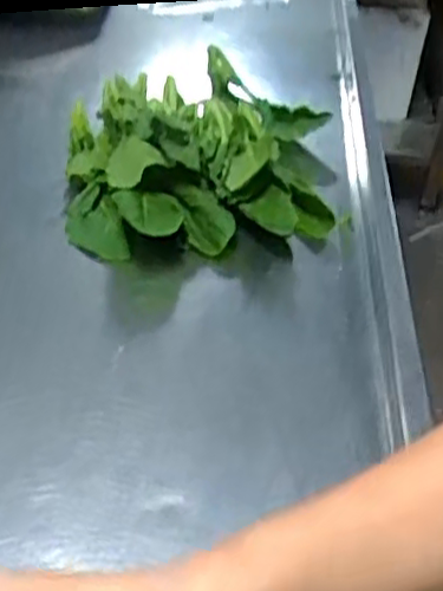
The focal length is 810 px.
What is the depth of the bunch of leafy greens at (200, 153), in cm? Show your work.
Edge pixels: (66, 214), (335, 216)
True size: about 30.8 cm
Size in pixels = sqrt((335 - 66)^2 + (216 - 214)^2) = 269 px
Distance from the camera = focal length * true size / size in pixels = 810 * 30.8 / 269 = 92.7 cm
